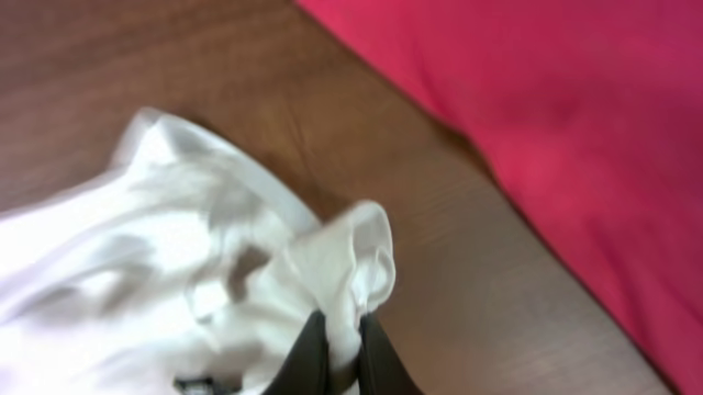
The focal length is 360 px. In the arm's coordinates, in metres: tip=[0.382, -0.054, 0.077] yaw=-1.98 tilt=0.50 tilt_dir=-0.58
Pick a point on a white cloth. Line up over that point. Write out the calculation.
White cloth: pixel (137, 308)
Spot straight below the gripper: (347, 327)
Error right in the picture ≈ -0.091 m
Error up in the picture ≈ -0.012 m, after correcting for the viewing angle (in raw pixels, the point is above the landing spot)
Picture right, in the arm's axes = (cos(yaw), sin(yaw)) = (cos(-1.98), sin(-1.98)) = (-0.398, -0.917)
Picture up, in the arm's axes = (-sin(yaw), cos(yaw)) = (0.917, -0.398)
Move = error right · picture right + error up · picture up = -0.091 · (-0.398, -0.917) + (-0.012) · (0.917, -0.398) = (0.025, 0.088) m
New position = tip + move = (0.382, -0.054) + (0.025, 0.088) = (0.407, 0.034) m
Length of the move = √(0.025² + 0.088²) = 0.091 m
Lined up before the move (within 0.02 m)? 0.091 ≥ 0.02, so no
